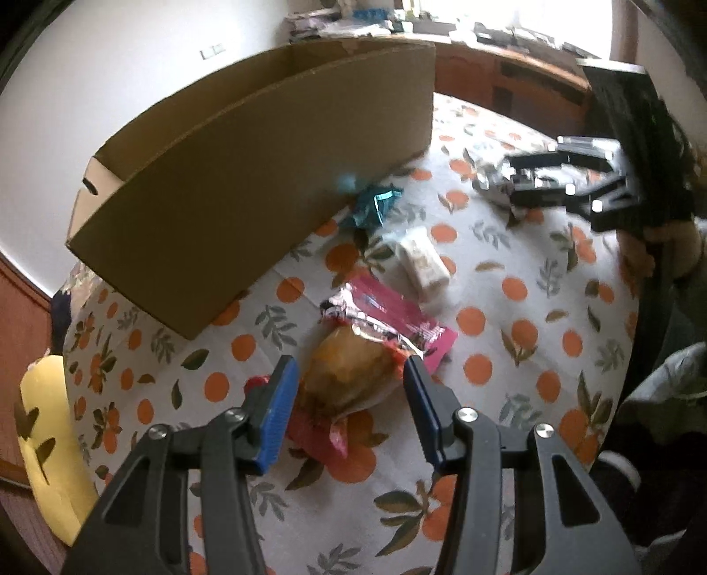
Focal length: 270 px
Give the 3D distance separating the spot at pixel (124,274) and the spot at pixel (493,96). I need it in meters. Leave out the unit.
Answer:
1.485
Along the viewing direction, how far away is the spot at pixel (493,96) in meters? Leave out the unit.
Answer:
0.918
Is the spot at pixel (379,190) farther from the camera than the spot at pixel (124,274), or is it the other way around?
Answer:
spot at pixel (379,190)
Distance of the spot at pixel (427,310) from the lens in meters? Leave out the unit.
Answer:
0.168
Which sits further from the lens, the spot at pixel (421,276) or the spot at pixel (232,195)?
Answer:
spot at pixel (421,276)
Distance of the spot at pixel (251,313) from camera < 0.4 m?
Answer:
yes
